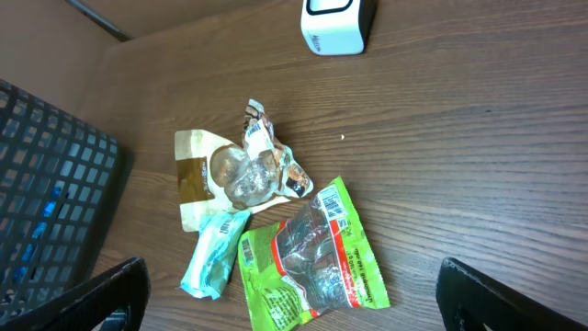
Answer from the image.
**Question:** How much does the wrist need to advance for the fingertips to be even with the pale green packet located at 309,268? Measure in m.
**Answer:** 0.178 meters ahead.

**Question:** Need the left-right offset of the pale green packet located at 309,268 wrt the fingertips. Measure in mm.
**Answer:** Looks like 19 millimeters right.

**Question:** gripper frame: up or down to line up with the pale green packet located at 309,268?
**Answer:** You'd move down.

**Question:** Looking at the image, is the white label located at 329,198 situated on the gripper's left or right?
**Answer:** That's right.

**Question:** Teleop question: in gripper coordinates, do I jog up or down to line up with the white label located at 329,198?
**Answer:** You'd move down.

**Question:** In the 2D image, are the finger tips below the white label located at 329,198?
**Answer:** Yes.

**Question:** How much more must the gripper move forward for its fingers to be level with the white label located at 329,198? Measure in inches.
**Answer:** 9.1 inches in the pointing direction.

